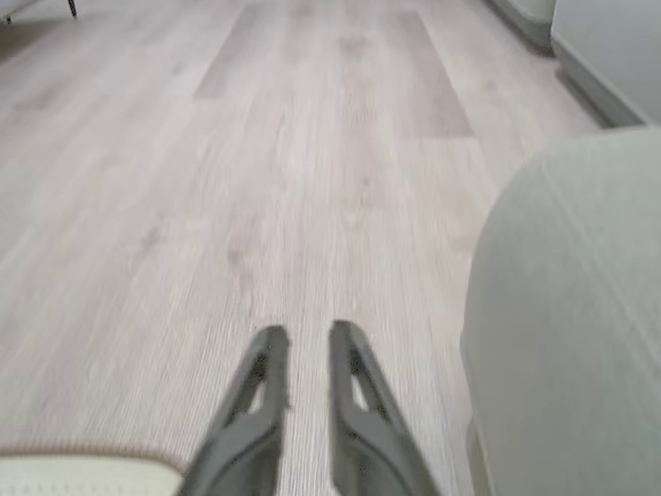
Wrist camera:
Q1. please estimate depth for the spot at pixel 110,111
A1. around 160.9 cm

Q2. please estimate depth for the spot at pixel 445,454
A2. around 66.2 cm

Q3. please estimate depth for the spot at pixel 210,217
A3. around 111.7 cm

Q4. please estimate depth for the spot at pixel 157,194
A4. around 120.5 cm

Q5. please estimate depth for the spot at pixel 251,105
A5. around 159.6 cm

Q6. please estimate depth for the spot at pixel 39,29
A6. around 244.6 cm

